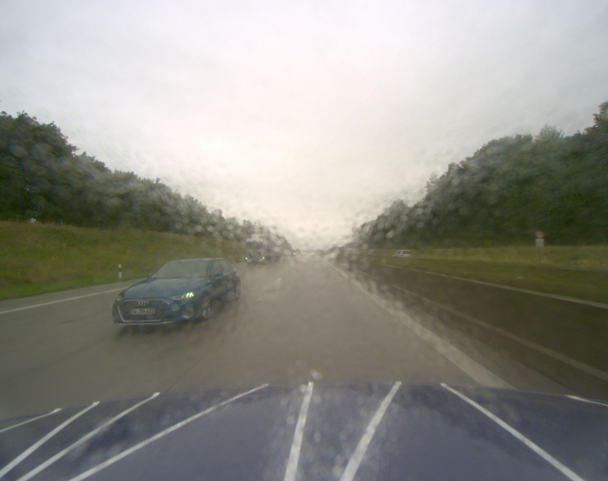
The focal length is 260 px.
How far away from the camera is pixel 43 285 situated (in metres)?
15.0

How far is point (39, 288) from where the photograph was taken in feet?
39.7

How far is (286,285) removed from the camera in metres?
12.4

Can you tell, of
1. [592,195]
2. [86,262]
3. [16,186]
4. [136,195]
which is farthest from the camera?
[136,195]

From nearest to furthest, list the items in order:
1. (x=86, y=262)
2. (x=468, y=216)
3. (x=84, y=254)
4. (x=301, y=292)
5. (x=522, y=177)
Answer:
(x=301, y=292) → (x=86, y=262) → (x=84, y=254) → (x=522, y=177) → (x=468, y=216)

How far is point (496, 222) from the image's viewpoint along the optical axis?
5634 cm

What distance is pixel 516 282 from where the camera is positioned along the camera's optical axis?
5562mm

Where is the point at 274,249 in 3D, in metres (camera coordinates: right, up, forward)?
(-4.45, -1.55, 40.06)

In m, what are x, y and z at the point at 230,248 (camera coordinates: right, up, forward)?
(-17.34, -2.07, 62.08)

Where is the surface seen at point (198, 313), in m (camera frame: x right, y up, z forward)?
(-2.24, -1.58, 5.52)

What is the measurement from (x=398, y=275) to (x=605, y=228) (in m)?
44.6

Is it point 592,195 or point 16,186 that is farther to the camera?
point 592,195

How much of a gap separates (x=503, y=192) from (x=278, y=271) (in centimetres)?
5370

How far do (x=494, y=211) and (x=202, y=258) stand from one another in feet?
222

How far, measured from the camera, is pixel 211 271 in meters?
6.87

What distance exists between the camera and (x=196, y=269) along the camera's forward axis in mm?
6932

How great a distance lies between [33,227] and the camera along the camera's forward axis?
74.0 feet

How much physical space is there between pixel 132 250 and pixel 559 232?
6568cm

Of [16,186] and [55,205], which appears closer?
[16,186]

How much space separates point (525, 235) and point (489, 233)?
7617 millimetres

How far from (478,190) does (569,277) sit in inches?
2632

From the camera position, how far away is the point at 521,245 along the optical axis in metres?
39.6

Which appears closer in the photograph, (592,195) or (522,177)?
(592,195)
